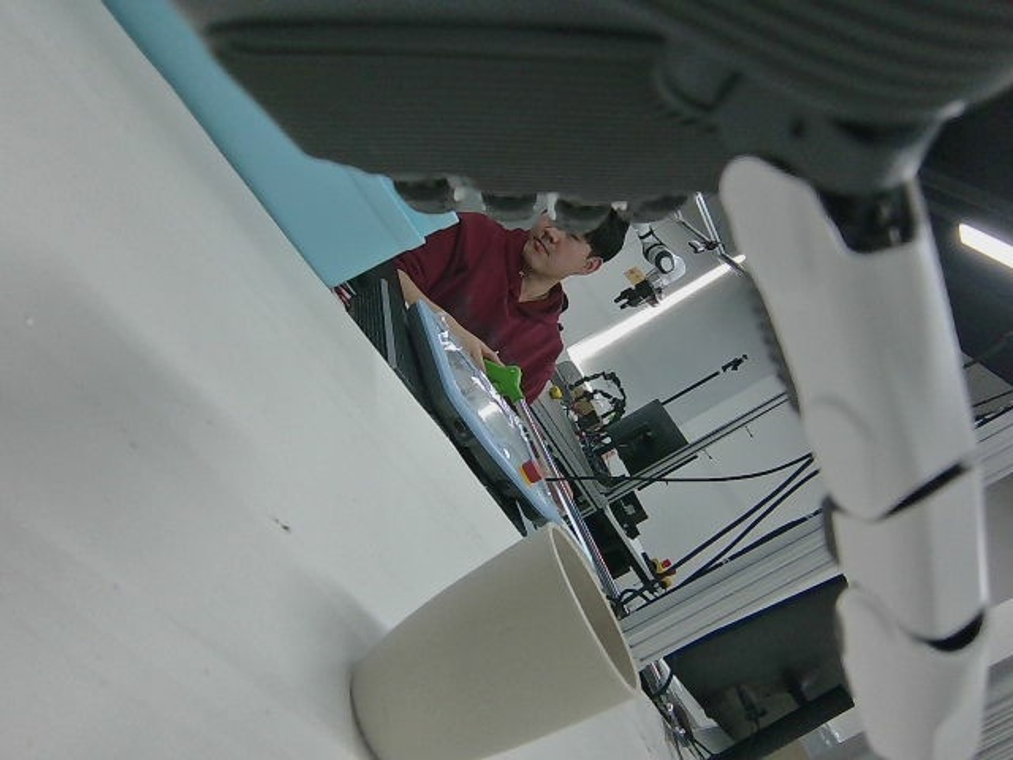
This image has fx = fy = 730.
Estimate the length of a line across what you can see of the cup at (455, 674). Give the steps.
True span ≈ 12.0 cm
Edges: (358, 720), (607, 603)
Apparent span = sqrt((607 - 358)^2 + (720 - 603)^2) = 275 px
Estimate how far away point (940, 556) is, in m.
0.092
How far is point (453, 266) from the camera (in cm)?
169.2
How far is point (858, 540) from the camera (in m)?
0.097
